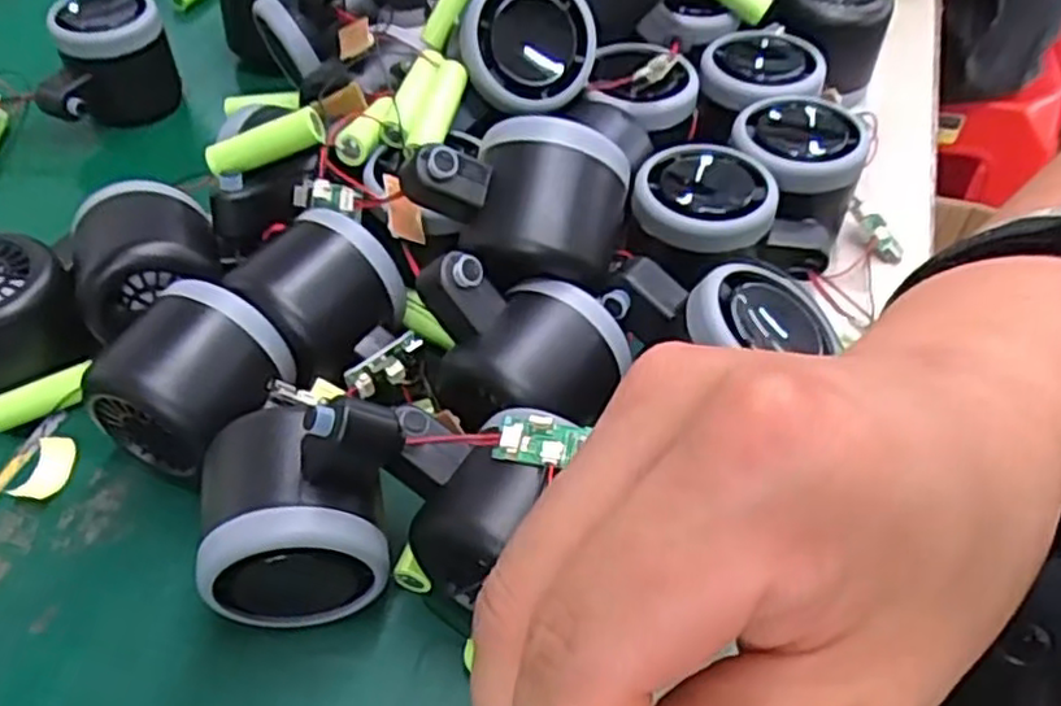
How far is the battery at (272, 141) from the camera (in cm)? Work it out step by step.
Edges: (207, 167), (323, 121)
Physical span ≈ 5.0 cm
Apparent span = √((323 − 207)² + (167 − 121)²) = 125 px
Focal length ≈ 830 px
Distance = focal length × physical span / apparent span = 830 × 5.0 / 125 = 33.2 cm
